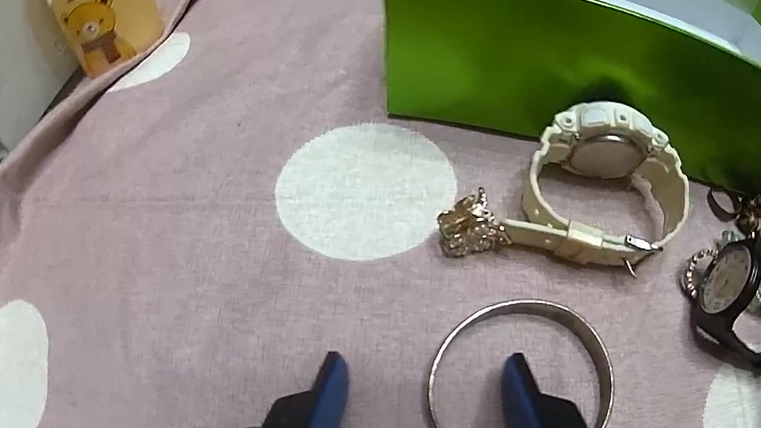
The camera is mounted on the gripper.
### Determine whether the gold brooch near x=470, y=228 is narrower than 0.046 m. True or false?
True

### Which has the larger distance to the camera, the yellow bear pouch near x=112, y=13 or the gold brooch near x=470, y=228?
I'd go with the yellow bear pouch.

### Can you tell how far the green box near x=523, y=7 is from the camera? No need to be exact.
12 cm from the camera.

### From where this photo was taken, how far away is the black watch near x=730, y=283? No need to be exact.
Looks like 12 cm.

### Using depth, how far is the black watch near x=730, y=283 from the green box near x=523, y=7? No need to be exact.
The distance is about 12 cm.

